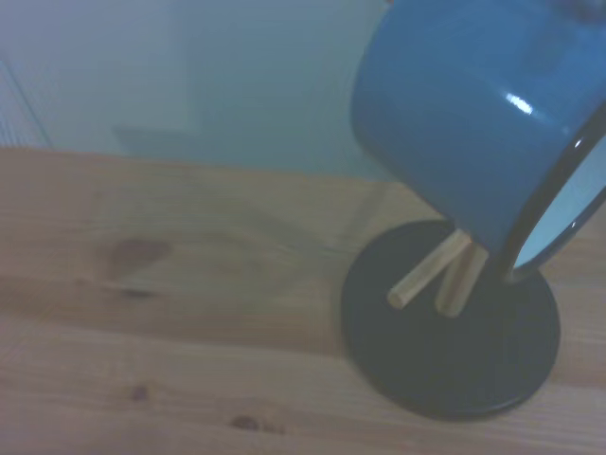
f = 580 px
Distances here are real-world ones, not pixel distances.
spatial distance the spot at pixel (105,215) to the spot at pixel (131,437): 7.6 inches
depth at the spot at pixel (242,94): 31.5 inches
the mug near (464,123) distance to camera: 7.7 inches
camera-to-spot at pixel (384,435) distance: 15.3 inches
distance from camera to the spot at pixel (105,215): 19.8 inches
nearer item, the spot at pixel (33,84) vs the spot at pixel (131,437): the spot at pixel (131,437)
the spot at pixel (188,20) distance from viewpoint: 28.3 inches
the spot at pixel (328,106) camera distance: 30.9 inches
